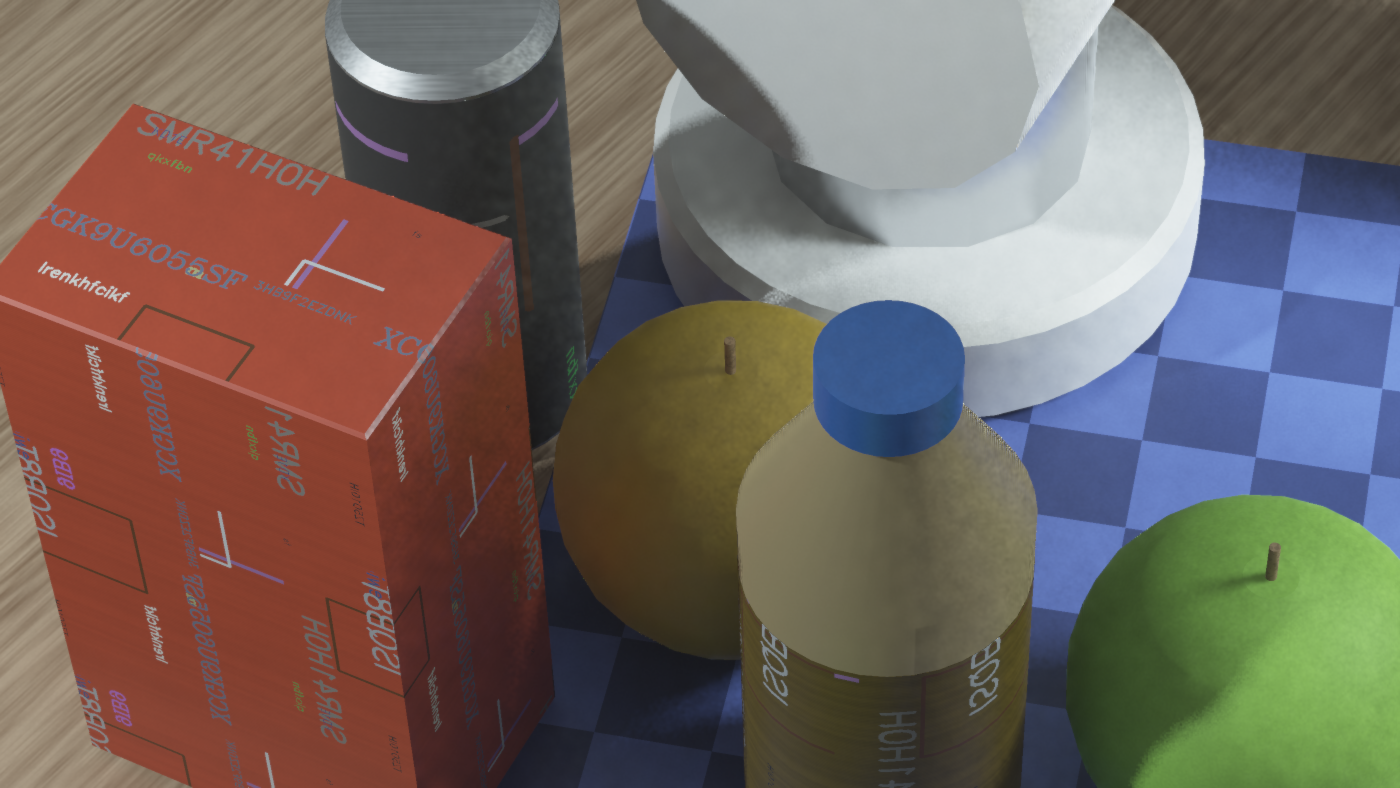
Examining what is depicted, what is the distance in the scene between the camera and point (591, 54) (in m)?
1.045

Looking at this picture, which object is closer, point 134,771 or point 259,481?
point 259,481

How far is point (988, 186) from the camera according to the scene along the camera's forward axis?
0.934 meters

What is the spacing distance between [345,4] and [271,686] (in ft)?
0.506

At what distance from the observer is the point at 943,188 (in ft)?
3.055

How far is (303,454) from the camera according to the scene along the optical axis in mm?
765

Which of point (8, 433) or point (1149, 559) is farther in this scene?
point (8, 433)

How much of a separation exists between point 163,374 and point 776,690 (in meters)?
0.146

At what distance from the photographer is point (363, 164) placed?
87.9 cm

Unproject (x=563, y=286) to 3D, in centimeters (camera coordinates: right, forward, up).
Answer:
(-3.3, 91.9, 2.6)

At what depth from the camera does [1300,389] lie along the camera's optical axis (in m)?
0.960

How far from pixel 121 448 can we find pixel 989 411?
24.6cm

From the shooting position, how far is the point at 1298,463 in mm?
945

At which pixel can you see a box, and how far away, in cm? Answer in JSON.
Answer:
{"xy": [278, 469], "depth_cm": 77.3}

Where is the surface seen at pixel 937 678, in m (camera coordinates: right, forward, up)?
(0.049, 0.792, -0.058)

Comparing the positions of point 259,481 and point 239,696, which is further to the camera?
point 239,696

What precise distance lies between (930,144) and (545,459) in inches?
5.31

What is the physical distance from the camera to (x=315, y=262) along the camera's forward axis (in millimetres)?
780
